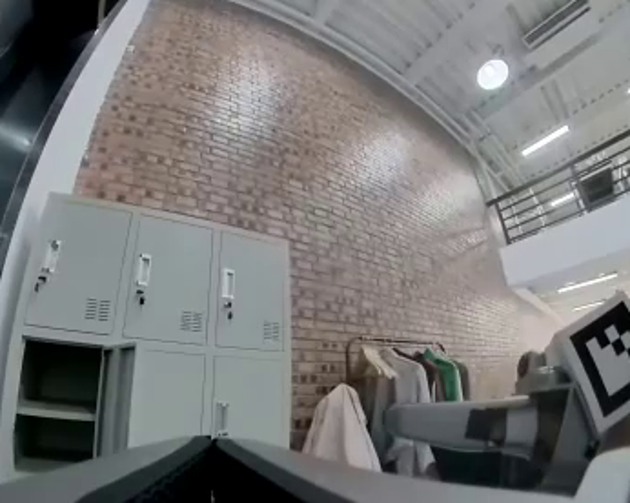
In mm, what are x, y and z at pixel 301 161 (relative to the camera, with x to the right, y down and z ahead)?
(-82, -669, 2104)

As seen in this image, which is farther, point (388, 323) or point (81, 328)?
point (388, 323)

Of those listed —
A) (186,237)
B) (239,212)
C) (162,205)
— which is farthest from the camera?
(239,212)

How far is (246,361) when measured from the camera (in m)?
0.790

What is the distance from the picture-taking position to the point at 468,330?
2.678 meters

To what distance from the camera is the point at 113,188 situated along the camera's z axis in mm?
1109

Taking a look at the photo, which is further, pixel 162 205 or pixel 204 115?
pixel 204 115

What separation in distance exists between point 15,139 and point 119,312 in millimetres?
577

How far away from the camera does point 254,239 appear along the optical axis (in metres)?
1.005

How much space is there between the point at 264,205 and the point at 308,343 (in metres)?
0.858

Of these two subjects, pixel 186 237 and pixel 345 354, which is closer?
pixel 186 237

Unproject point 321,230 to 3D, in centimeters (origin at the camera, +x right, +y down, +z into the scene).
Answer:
(4.3, -13.8, 189.9)

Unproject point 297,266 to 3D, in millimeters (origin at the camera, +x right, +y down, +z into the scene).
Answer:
(-99, 89, 1648)

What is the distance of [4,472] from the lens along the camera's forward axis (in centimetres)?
22.9

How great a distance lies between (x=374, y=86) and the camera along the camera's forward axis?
3894 millimetres

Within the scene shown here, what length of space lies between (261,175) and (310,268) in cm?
67.1

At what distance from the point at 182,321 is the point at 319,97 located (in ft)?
8.944

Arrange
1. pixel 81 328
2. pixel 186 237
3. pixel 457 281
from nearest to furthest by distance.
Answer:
pixel 81 328 → pixel 186 237 → pixel 457 281

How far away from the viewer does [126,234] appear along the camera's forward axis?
711 millimetres

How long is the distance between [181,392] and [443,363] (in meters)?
1.478

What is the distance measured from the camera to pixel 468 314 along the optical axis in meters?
2.775

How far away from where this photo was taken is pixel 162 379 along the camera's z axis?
60.8 centimetres

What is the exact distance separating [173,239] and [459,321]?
264.7cm
